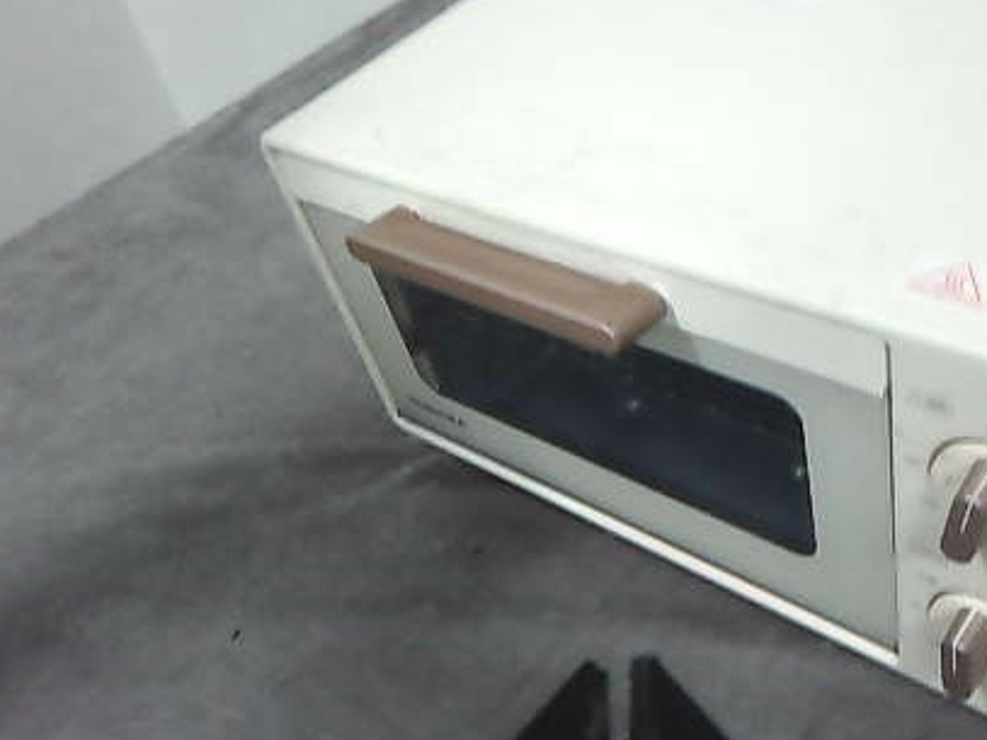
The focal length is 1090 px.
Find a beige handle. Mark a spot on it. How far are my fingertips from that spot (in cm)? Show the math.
Where the fingertips would meet: at (622, 696), depth: about 12.3 cm
Beige handle: at (597, 314), depth: about 35.9 cm
Forward = object depth - fingertip depth = 35.9 - 12.3 = 23.6 cm
Right of the fingertips: about -0.6 cm
Down from the fingertips: about -6.9 cm
Straight-line distance = sqrt(forward^2 + right^2 + down^2) = sqrt(23.6^2 + (-0.6)^2 + (-6.9)^2) = 24.6 cm
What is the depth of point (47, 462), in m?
0.667
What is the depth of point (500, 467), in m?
0.558
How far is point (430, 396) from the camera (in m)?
0.553
